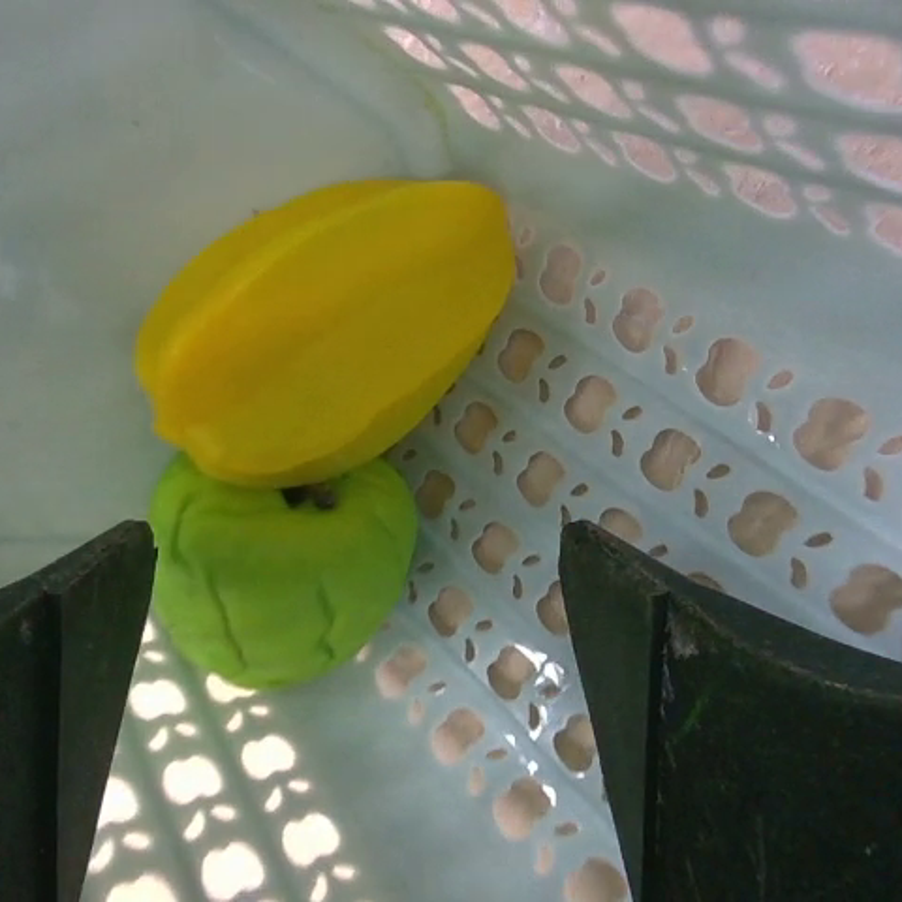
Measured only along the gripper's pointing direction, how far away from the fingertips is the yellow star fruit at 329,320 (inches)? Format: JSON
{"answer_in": 1.4}

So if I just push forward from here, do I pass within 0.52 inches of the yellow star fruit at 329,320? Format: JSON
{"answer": false}

